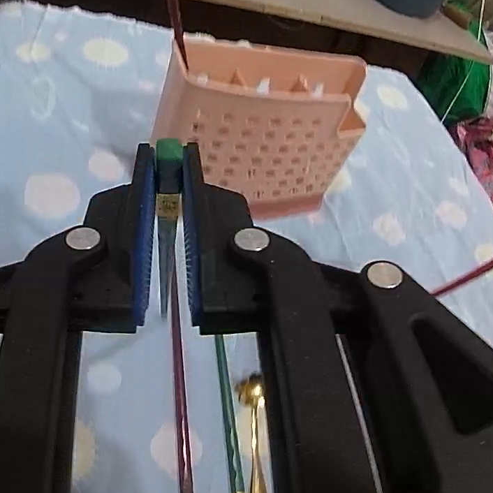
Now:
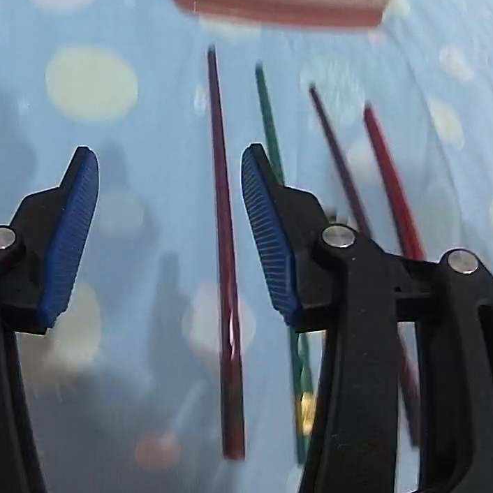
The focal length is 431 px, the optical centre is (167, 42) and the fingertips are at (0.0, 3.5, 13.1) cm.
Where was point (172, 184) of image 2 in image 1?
[141, 357]
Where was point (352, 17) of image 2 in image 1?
[293, 206]
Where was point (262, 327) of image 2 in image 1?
[207, 448]
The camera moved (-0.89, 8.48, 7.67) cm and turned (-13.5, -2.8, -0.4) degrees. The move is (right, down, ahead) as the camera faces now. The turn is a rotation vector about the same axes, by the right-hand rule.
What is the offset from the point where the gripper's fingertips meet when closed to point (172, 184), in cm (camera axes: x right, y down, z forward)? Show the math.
In image 1: (141, 357)
Lens distortion: too large to triangulate
Depth by eye ≈ 20.9 cm
Right of the camera ≈ 0.3 cm
Down from the camera ≈ 7.2 cm
From the fingertips = (right, down, depth) - fingertips = (0.3, 7.2, 20.9) - (0.0, 3.5, 13.1) = (0.3, 3.7, 7.8) cm
Between the fingers? no
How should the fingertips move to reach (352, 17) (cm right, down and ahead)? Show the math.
In image 1: (293, 206)
Lens distortion: too large to triangulate
Depth by eye ≈ 32.1 cm
Right of the camera ≈ 14.7 cm
Down from the camera ≈ -2.0 cm
From the fingertips = (right, down, depth) - fingertips = (14.7, -2.0, 32.1) - (0.0, 3.5, 13.1) = (14.7, -5.5, 19.0) cm
Between the fingers? no
